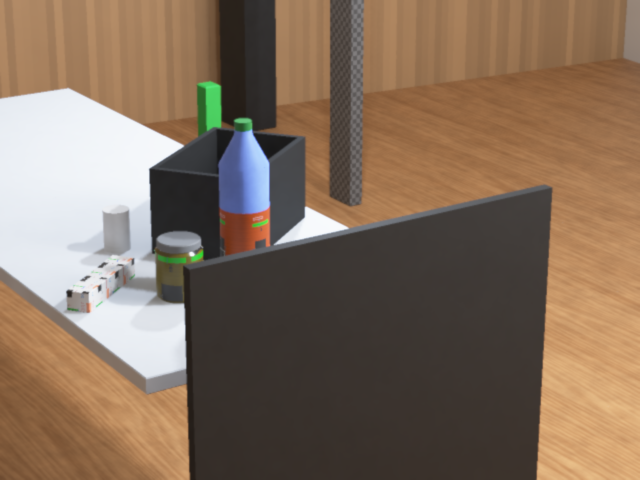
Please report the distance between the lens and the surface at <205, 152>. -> 3.19 m.
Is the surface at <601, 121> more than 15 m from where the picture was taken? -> No.
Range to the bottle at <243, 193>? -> 2.77 m.
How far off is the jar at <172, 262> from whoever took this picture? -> 2.77 m.
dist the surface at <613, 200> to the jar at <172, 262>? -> 2.93 m.
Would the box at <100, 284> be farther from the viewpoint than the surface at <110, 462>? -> No.
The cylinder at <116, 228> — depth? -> 3.02 m.
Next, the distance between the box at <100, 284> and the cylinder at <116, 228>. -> 0.25 m.
